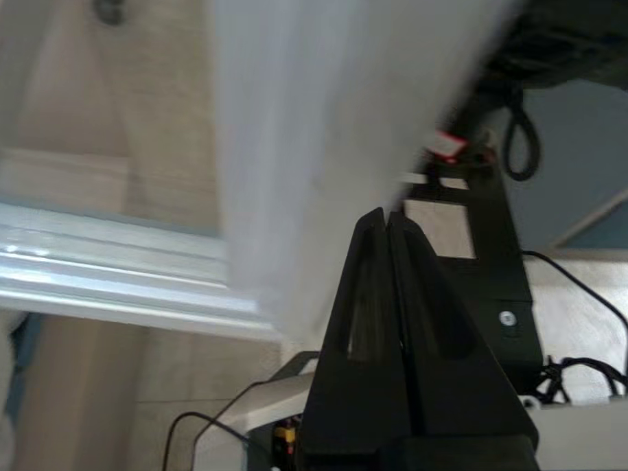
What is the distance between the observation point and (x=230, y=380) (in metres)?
1.16

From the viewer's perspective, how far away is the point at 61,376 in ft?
2.44

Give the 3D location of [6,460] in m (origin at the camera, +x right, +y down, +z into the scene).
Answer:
(-0.427, 0.314, 0.647)

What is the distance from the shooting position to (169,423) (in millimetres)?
1074

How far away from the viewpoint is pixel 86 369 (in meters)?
0.76

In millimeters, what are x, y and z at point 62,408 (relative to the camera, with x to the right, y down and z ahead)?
(-393, 273, 723)

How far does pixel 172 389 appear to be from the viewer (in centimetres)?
111.9

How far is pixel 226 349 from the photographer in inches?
46.55

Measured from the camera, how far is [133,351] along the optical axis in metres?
1.02

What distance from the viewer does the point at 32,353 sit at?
74.7 centimetres

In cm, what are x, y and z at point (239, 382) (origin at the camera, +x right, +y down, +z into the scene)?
(-18.9, 37.7, 115.7)

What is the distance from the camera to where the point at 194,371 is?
1.15m
